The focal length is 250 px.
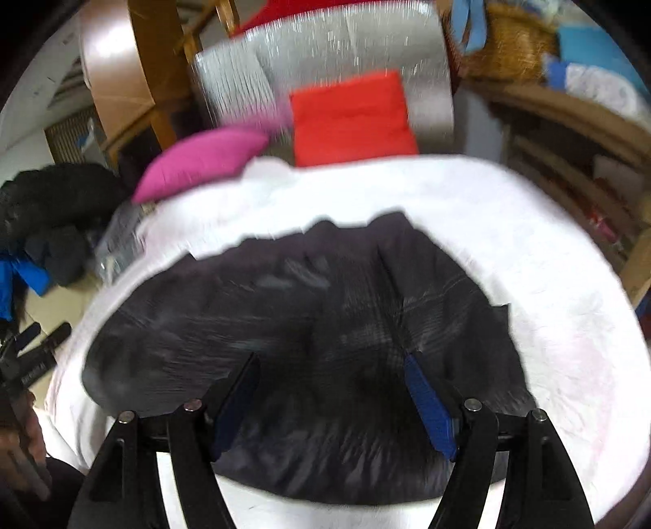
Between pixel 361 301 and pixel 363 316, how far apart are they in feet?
0.056

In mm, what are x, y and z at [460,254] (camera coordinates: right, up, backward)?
(175, 43, -302)

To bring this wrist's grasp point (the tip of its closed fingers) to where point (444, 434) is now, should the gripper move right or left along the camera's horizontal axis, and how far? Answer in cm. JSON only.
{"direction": "right", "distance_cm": 3.7}

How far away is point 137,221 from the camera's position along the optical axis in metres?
0.609

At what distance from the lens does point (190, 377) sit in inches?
6.66

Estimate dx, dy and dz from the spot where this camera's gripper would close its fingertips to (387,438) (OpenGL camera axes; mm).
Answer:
(32, -51, 7)

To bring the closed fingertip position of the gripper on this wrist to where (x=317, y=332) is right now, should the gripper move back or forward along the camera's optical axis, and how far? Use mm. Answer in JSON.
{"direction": "forward", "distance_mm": 71}

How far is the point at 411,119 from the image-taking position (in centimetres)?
72.3

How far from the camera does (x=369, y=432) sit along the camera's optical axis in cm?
12.7

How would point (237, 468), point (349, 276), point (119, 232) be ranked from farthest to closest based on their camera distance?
1. point (119, 232)
2. point (349, 276)
3. point (237, 468)

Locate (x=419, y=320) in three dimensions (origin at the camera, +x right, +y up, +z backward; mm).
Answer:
(73, -27, -193)

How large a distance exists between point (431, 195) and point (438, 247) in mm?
226

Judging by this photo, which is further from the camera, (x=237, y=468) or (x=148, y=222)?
(x=148, y=222)

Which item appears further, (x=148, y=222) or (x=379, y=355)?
(x=148, y=222)

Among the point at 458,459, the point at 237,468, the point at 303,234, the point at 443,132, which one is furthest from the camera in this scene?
the point at 443,132

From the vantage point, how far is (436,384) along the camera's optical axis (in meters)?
0.086

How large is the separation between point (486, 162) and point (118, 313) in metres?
0.873

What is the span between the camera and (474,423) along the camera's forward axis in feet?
0.202

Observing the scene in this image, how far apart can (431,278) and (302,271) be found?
0.128 metres

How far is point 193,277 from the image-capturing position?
0.321 metres

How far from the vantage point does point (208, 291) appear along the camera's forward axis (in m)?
0.262

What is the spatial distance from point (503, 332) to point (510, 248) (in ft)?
0.668

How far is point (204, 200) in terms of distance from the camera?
0.584 m

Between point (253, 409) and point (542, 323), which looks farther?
point (542, 323)

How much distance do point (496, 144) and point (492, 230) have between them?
768 mm

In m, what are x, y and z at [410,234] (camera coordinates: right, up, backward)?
(0.099, 0.064, -0.290)

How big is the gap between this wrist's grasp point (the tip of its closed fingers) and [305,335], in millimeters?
73
